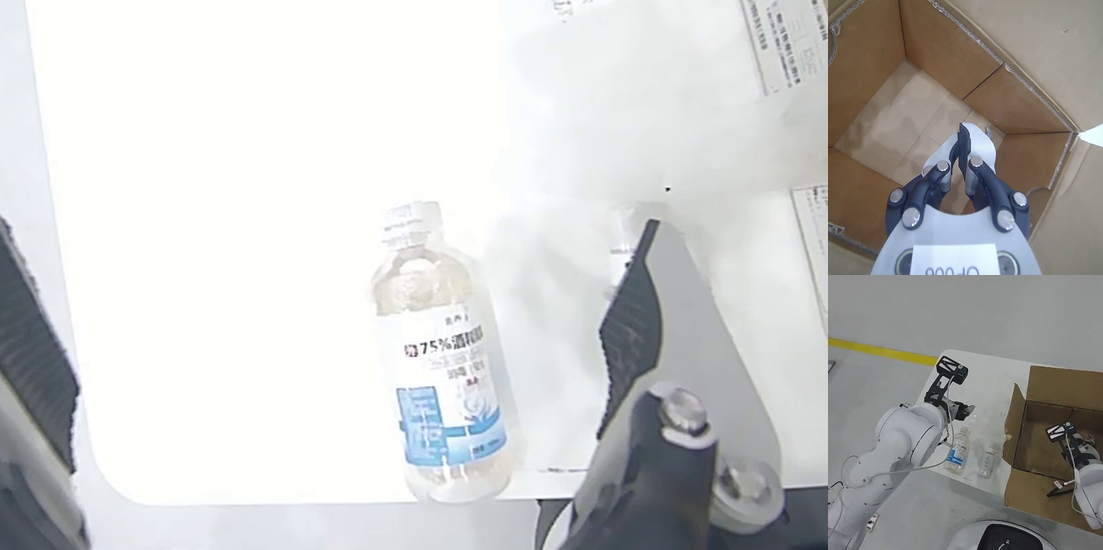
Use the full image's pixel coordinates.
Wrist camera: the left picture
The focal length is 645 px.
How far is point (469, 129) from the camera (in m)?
0.423
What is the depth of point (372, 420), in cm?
44.6
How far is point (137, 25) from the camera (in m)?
0.496
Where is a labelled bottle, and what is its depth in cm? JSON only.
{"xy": [439, 354], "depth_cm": 37.0}
